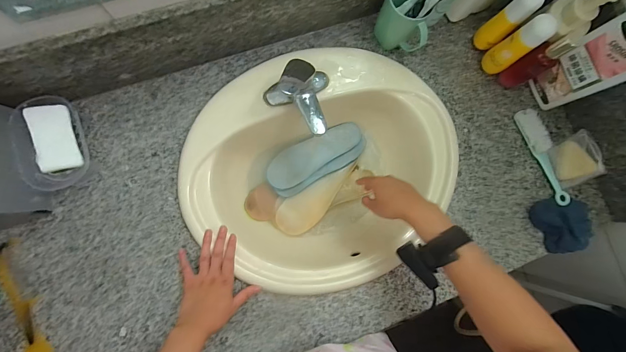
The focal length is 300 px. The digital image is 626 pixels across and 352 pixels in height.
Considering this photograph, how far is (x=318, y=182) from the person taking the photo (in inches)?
26.06

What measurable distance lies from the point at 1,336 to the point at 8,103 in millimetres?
376

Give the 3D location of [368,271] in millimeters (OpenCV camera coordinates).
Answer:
(104, 178, 555)

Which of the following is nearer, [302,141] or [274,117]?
[274,117]

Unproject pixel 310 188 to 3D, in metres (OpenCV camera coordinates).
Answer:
(-0.005, 0.028, 0.658)

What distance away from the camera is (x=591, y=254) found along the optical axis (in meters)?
0.702

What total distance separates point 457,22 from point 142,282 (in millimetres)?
793

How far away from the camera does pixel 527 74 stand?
1.896 ft

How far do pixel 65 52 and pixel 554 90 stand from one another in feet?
2.741

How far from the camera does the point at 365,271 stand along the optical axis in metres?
0.554

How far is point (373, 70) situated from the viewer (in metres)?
0.597

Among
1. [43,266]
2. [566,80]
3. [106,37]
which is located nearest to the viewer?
[106,37]

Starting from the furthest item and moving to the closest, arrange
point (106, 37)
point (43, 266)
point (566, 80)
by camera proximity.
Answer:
point (566, 80), point (43, 266), point (106, 37)

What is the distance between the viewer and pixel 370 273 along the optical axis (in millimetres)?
555

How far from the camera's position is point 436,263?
0.413m

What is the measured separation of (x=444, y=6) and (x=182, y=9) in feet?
1.542

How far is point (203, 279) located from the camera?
1.596ft

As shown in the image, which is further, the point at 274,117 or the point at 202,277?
the point at 274,117

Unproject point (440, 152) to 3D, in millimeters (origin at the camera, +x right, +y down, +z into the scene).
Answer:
(251, -47, 587)

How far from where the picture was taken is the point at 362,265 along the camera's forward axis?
555 millimetres

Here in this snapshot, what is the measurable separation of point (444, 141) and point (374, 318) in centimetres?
36.2

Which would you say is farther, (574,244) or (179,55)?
(574,244)

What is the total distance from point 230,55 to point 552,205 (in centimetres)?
70.5
